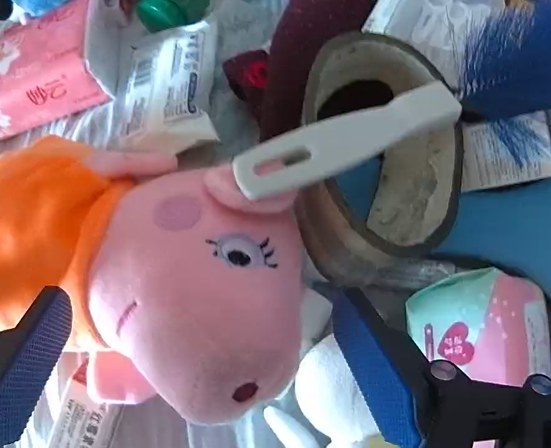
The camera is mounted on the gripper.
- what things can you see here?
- a pink plush pig in orange, a flat whitish plastic piece with a slot, a grayish-beige open loop-shaped item, some printed packets, a pink box, something with dark blue bristles, a white rounded toy-like thing and a mint and pink item with a cherry-like print.
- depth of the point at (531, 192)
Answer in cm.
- about 15.4 centimeters
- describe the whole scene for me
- it's a close-up of a cluttered pile of mixed items, with a pink plush pig dressed in orange taking up much of the view. a whitish plastic piece lies across its ear, and packets, a pink box and other colorful things are packed around it. dark gripper fingers poke in from the bottom corners.
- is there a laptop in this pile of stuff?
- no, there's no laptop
